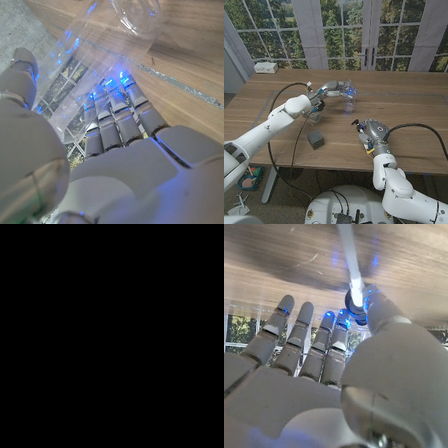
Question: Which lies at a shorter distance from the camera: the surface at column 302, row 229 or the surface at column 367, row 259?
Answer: the surface at column 302, row 229

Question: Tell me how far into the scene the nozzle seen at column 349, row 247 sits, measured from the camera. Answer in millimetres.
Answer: 108 mm

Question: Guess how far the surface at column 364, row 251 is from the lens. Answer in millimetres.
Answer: 110 mm

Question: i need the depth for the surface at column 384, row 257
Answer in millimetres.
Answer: 114 mm

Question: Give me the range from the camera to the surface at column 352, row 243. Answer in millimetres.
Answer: 103 mm

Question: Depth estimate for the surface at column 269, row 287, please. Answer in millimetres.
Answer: 212 mm

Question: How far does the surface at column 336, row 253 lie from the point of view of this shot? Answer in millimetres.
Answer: 115 mm

